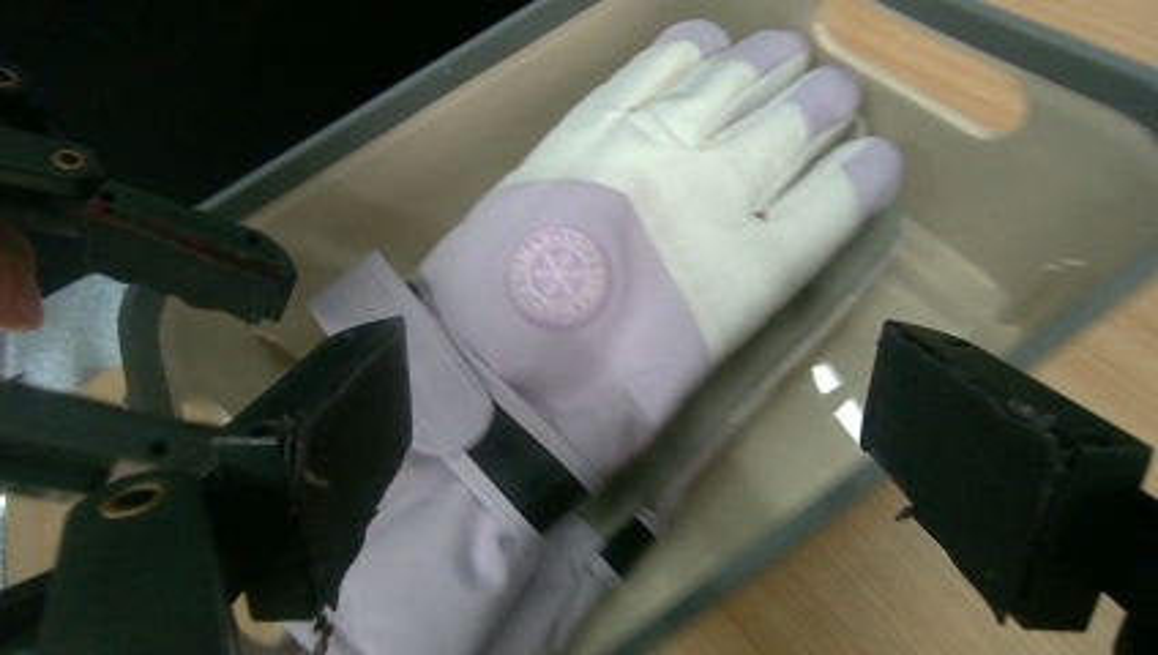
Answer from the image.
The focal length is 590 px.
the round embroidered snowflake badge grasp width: 1 inch.
